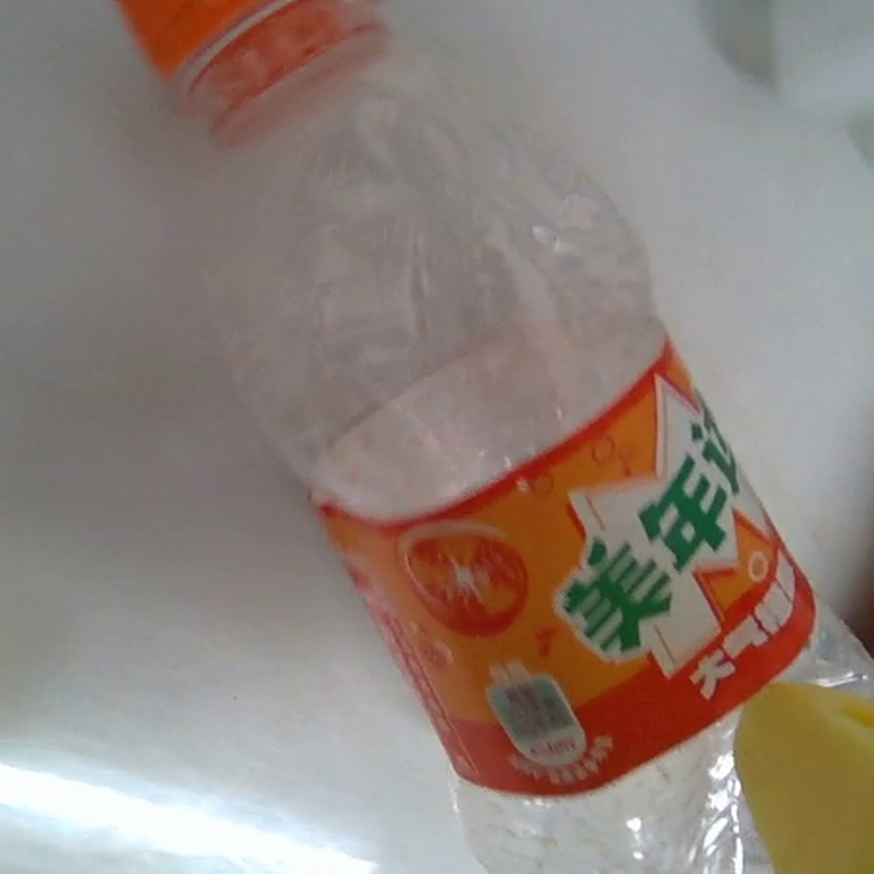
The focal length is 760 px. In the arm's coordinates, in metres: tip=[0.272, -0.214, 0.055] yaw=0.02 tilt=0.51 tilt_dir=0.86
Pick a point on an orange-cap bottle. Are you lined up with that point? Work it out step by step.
Orange-cap bottle: pixel (207, 33)
Spot straight below the gripper: (275, 626)
Error right in the picture ~ -0.011 m
Error up in the picture ~ 0.089 m
Picture right, in the arm's axes = (cos(yaw), sin(yaw)) = (cos(0.02), sin(0.02)) = (1.000, 0.020)
Picture up, in the arm's axes = (-sin(yaw), cos(yaw)) = (-0.020, 1.000)
Move = error right * picture right + error up * picture up = -0.011 * (1.000, 0.020) + 0.089 * (-0.020, 1.000) = (-0.013, 0.089) m
Target = tip + move = (0.272, -0.214) + (-0.013, 0.089) = (0.259, -0.125) m
Length of the move = sqrt((-0.013)**2 + 0.089**2) = 0.090 m
Lined up (within 0.02 m)? 0.090 >= 0.02, so no
